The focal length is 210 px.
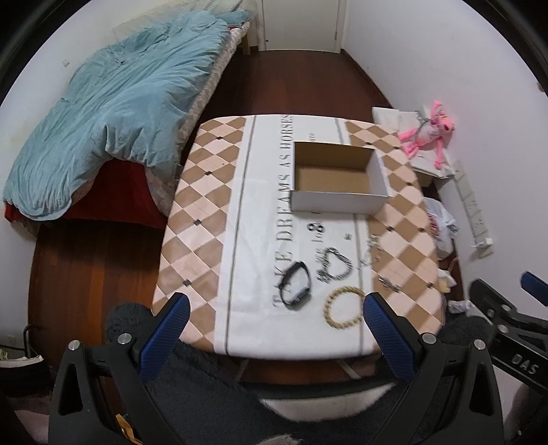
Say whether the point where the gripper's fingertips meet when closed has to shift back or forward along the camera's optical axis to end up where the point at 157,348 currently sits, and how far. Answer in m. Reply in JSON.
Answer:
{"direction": "back", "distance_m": 0.062}

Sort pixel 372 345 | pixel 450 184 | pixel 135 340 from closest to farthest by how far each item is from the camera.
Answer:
pixel 135 340
pixel 372 345
pixel 450 184

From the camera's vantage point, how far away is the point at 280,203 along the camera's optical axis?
411 millimetres

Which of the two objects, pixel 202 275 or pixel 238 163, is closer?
pixel 202 275

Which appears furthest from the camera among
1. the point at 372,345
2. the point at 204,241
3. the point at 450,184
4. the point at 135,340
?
the point at 450,184

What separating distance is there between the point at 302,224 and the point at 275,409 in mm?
352

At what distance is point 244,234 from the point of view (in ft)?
1.270

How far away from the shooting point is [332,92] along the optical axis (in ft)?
4.265

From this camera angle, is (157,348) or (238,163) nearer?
(157,348)

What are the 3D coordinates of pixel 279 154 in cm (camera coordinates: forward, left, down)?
(46.2, -1.0, -18.1)

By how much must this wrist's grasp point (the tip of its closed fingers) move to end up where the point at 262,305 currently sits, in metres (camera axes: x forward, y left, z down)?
(0.206, 0.020, 0.087)

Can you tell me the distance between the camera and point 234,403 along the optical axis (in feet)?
0.783

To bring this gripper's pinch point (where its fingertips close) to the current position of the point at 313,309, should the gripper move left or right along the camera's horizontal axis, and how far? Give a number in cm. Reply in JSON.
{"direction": "right", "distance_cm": 6.5}

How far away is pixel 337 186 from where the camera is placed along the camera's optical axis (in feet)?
1.384

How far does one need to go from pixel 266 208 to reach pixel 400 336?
0.358m

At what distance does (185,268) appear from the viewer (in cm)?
36.3

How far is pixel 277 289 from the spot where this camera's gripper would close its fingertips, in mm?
225

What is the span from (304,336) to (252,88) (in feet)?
5.400

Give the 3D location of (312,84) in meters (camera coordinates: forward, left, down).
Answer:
(1.353, -0.302, -1.184)

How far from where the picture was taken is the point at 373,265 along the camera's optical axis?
35.6 centimetres

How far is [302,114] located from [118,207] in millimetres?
1146

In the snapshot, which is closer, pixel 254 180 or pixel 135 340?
pixel 135 340

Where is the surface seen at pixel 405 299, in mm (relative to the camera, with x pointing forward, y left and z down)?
(327, -245, 125)

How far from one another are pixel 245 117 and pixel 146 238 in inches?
28.54

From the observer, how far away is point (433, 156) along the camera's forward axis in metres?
0.771

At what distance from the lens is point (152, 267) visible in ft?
2.695

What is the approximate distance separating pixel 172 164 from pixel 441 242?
1009 millimetres
